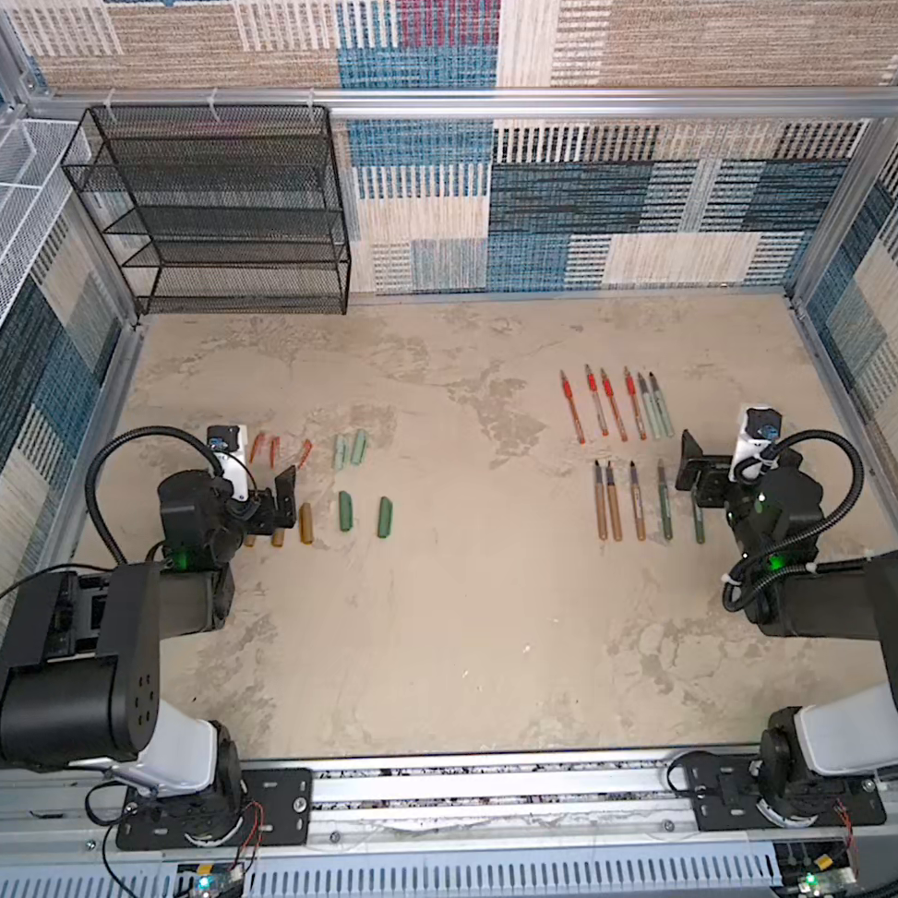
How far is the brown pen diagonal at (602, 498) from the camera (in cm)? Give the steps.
True span ≈ 11.4 cm
Opposite edges: (598, 459), (605, 538)
Span in the image = sqrt((605 - 598)^2 + (538 - 459)^2) = 79 px
Focal length ≈ 700 px
Depth = focal length * true span / span in the image = 700 * 11.4 / 79 = 101.0 cm
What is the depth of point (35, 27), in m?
0.88
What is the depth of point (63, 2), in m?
0.86
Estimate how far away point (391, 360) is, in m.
1.14
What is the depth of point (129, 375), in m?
1.16
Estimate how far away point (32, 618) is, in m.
0.48
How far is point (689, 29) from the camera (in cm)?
90.6
